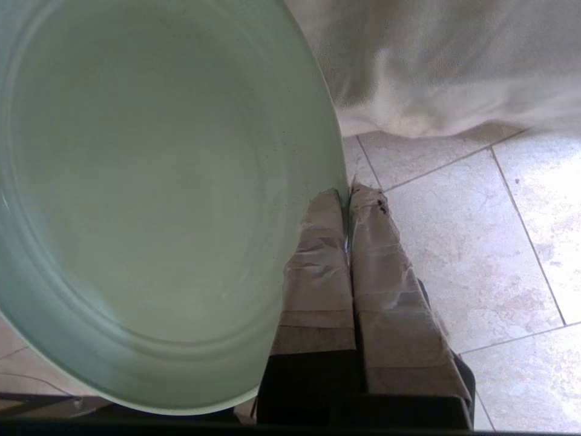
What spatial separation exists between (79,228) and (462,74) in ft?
0.660

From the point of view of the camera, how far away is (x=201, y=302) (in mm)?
192

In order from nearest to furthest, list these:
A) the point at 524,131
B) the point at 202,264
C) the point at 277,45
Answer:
the point at 277,45, the point at 202,264, the point at 524,131

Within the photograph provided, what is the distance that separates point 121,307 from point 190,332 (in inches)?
1.51

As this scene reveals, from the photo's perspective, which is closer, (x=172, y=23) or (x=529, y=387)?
(x=172, y=23)

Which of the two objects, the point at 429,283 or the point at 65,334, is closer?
the point at 65,334

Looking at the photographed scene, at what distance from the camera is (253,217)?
174 mm

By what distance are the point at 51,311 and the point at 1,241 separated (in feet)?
0.134

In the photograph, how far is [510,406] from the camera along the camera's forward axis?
726 millimetres

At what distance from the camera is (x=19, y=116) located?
0.184 metres

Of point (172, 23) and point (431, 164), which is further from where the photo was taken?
point (431, 164)

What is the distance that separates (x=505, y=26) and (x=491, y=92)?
0.031 m

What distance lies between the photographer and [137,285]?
200mm

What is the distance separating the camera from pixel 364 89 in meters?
0.197

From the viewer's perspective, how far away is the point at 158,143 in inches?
7.14

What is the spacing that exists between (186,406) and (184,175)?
0.335 ft

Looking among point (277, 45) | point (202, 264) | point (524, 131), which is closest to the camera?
point (277, 45)

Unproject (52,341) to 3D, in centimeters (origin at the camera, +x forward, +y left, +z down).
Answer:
(19.1, 11.2, 5.9)

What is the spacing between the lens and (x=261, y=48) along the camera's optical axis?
0.467 ft

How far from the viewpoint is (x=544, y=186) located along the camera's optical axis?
1.990 feet

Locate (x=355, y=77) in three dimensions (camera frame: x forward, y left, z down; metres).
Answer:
(0.197, -0.033, -0.071)

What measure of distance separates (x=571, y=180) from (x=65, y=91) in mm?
683

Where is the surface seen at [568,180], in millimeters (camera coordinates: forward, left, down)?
(593, -441, -59)
